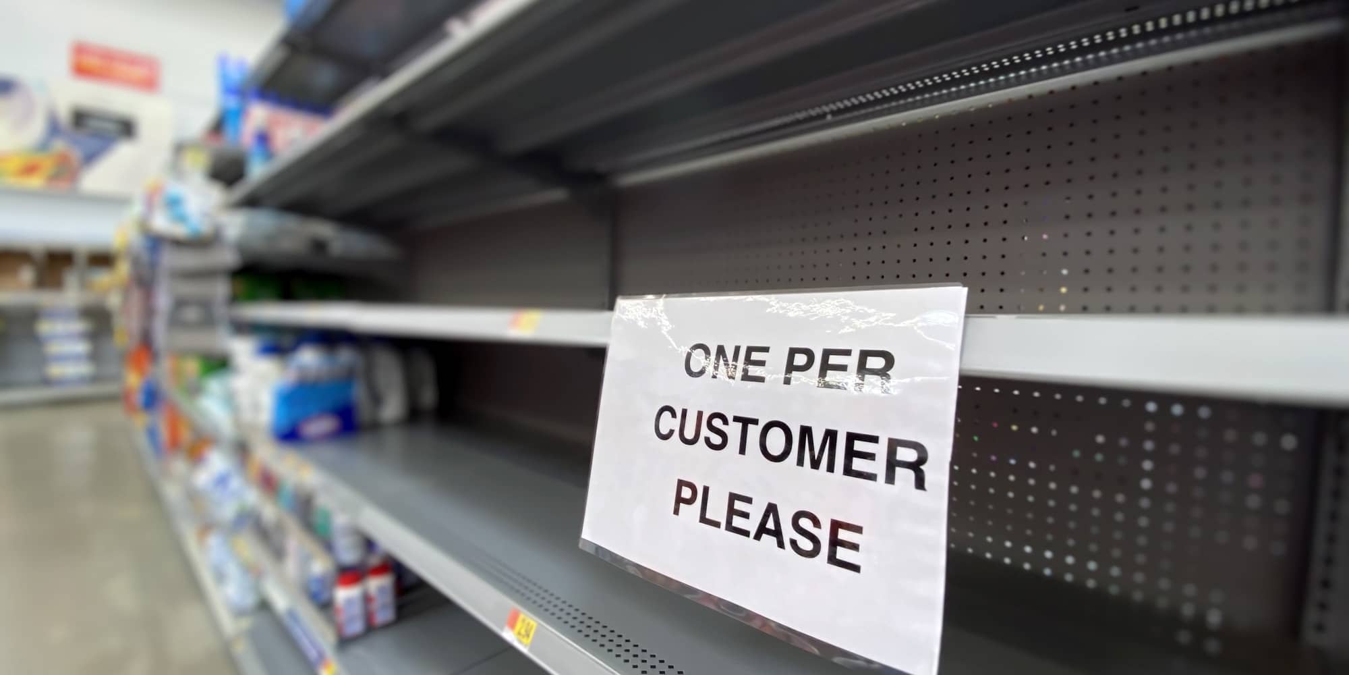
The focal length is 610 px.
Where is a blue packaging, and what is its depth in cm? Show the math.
Position in the image: (313, 394)
Endpoints: (306, 439), (321, 339)
Span in pixels = sqrt((321 - 306)^2 + (439 - 339)^2) = 101 px
Physical span: about 26.1 cm
Distance from the camera = focal length * physical span / span in pixels = 610 * 26.1 / 101 = 157.6 cm
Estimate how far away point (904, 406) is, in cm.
62.6
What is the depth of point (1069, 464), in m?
0.88
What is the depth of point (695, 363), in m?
0.75
